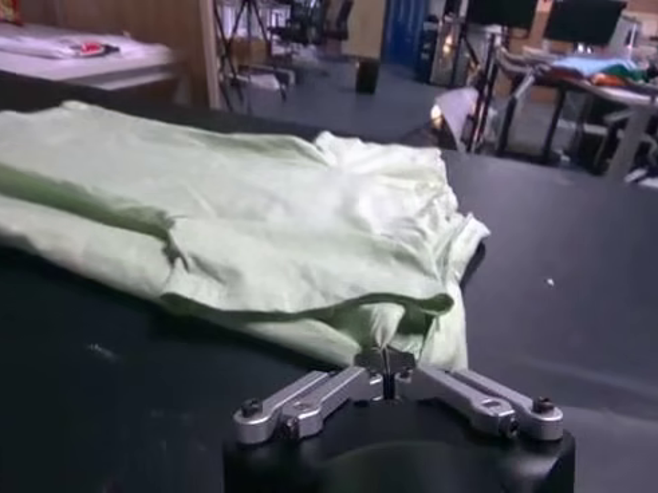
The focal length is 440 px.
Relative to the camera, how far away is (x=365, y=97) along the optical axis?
4901 mm

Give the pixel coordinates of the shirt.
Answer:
(225,228)

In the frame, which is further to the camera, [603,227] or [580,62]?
[580,62]

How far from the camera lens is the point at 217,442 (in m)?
0.204

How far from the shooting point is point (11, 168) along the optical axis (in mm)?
369

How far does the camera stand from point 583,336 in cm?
27.9

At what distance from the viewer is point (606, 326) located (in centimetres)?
29.0

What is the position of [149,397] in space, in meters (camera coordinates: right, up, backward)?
(-0.089, -0.075, -0.225)

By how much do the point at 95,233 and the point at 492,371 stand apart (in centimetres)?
28.3

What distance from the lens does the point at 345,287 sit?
0.272 m

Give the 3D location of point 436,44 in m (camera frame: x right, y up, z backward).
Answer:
(1.521, 2.843, -6.146)

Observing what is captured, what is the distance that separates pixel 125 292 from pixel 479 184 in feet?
1.276

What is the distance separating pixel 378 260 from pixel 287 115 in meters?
3.791

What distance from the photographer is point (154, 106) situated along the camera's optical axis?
2.268 feet

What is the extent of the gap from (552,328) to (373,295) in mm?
127

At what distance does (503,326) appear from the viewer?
11.18 inches

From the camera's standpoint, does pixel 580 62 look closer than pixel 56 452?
No

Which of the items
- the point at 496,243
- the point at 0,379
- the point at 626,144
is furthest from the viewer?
the point at 626,144
